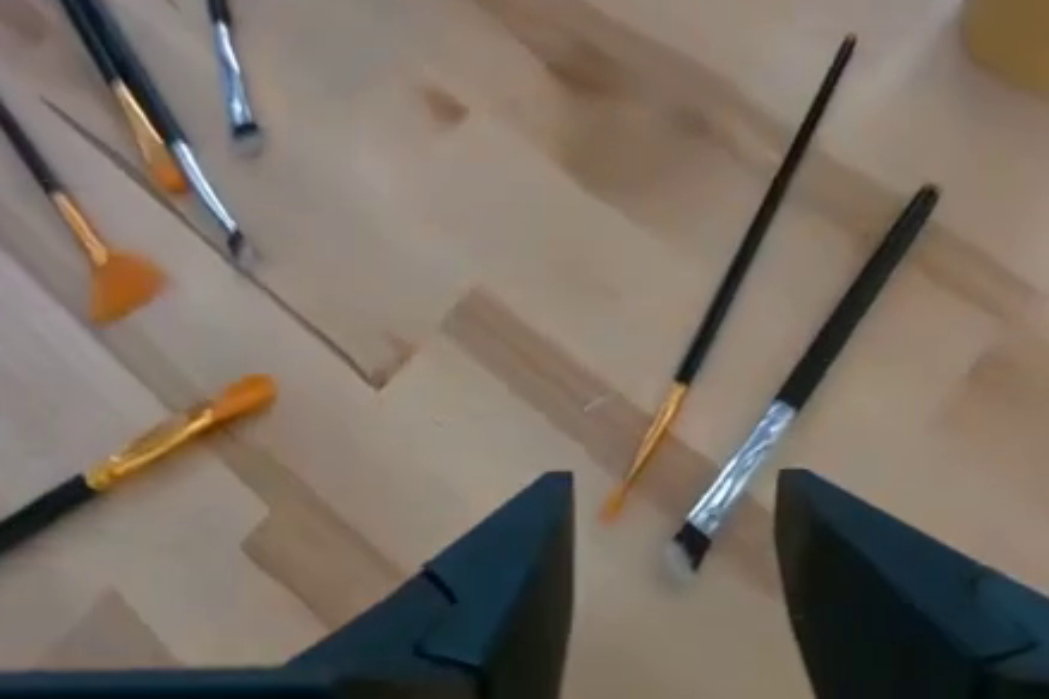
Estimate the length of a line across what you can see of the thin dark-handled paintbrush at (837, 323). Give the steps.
Real span ≈ 13.9 cm
Edges: (673, 571), (930, 185)
Span in the image = √((930 - 673)² + (571 - 185)²) = 464 px
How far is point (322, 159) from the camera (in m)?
0.253
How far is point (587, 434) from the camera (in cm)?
22.1
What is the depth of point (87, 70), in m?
0.270
